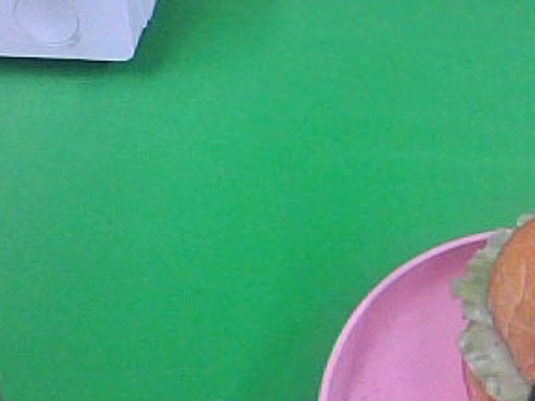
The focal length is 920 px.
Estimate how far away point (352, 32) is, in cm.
55.7
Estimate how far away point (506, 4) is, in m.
0.57
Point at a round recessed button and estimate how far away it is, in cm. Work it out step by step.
Pixel: (50, 21)
Opposite edges: (15, 18), (78, 18)
Apparent size = 78 - 15 = 63 px
Real size ≈ 3.4 cm
Distance from the camera = focal length * real size / apparent size = 920 * 3.4 / 63 = 49.7 cm
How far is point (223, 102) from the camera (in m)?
0.52
